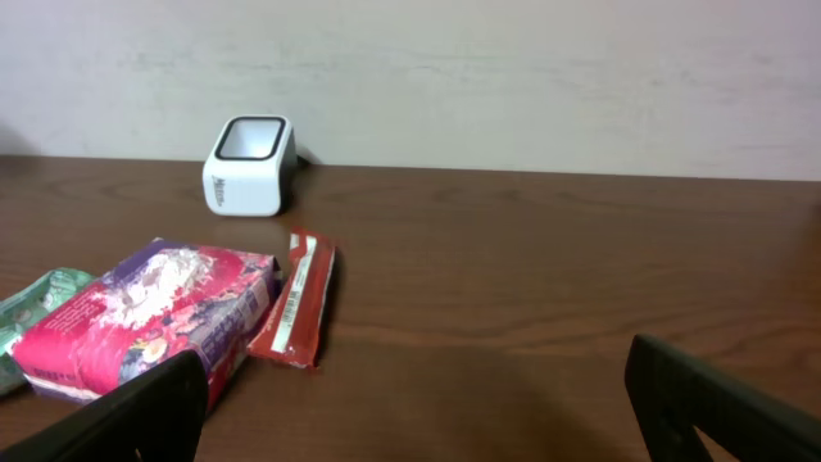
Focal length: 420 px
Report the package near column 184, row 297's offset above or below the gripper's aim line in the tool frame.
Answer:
8.8 cm down
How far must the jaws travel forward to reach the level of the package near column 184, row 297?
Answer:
16.4 cm
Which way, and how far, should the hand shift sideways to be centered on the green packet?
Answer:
26.4 cm left
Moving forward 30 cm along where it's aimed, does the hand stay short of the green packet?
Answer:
nope
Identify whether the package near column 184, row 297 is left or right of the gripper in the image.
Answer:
left
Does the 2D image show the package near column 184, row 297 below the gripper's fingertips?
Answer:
nope
